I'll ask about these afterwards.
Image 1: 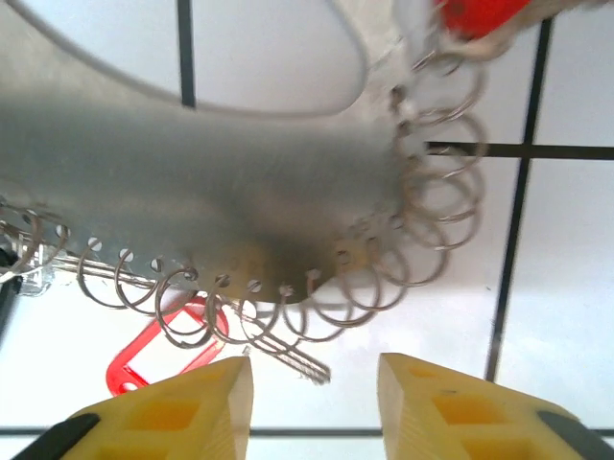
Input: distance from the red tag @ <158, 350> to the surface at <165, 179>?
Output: 5.8 cm
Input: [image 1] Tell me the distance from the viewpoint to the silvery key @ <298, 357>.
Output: 12.8 cm
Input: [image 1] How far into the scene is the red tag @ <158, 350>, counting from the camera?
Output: 12.5 cm
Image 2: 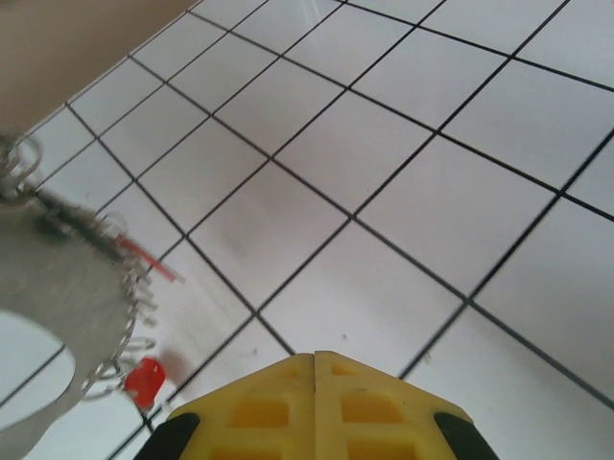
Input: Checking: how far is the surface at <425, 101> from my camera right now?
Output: 32.2 cm
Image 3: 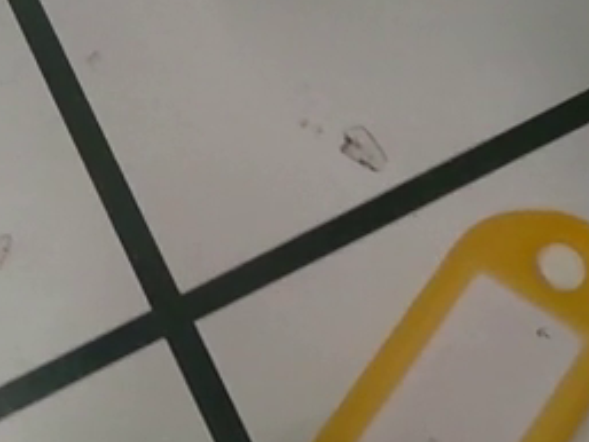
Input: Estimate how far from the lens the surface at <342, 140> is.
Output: 11.4 cm
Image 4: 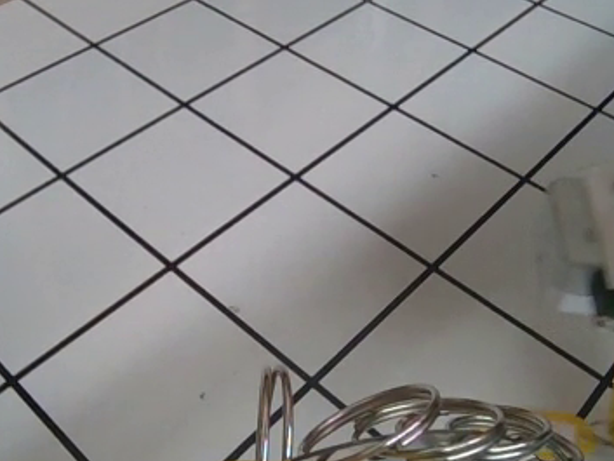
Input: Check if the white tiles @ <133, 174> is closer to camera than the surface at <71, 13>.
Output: yes
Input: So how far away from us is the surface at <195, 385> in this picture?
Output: 31.8 cm
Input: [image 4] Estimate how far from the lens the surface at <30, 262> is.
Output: 35.9 cm
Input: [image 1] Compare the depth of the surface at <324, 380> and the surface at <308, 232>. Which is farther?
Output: the surface at <324, 380>
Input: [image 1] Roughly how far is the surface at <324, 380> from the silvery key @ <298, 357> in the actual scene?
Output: 1.3 cm
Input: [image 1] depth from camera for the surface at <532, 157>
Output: 11.3 cm
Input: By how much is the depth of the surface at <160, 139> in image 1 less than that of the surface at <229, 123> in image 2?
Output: 26.8 cm
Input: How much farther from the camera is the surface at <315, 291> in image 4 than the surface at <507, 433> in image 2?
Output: 16.5 cm
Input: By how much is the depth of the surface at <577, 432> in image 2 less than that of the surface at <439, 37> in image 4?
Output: 35.0 cm
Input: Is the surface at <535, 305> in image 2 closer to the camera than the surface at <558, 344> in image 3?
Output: no
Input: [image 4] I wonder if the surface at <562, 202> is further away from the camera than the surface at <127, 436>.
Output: no
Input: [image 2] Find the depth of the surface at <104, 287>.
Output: 17.8 cm
